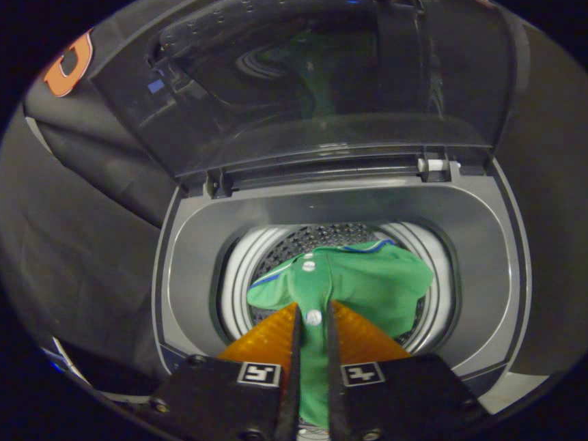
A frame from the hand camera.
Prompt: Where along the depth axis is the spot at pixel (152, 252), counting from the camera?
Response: Close to 929mm.

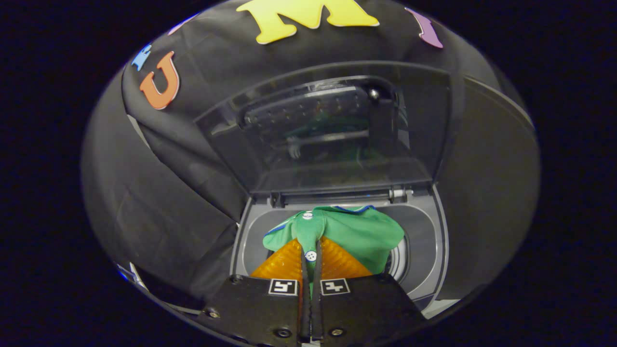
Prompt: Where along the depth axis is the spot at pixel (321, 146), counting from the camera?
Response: Close to 206mm.

